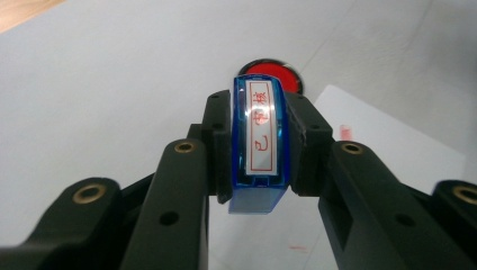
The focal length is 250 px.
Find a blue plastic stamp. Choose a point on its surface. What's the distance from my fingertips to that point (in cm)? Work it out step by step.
Where the fingertips would meet: pixel (249, 124), depth ≈ 10.8 cm
Blue plastic stamp: pixel (260, 152), depth ≈ 8.3 cm
Forward = object depth - fingertip depth = 8.3 - 10.8 = -2.5 cm
Right of the fingertips ≈ 0.3 cm
Down from the fingertips ≈ 1.1 cm
Distance = √(forward² + right² + down²) = √((-2.5)² + 0.3² + 1.1²) = 2.7 cm
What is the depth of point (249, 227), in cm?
18.8
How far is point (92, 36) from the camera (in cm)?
28.1
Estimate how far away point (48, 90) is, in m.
0.239
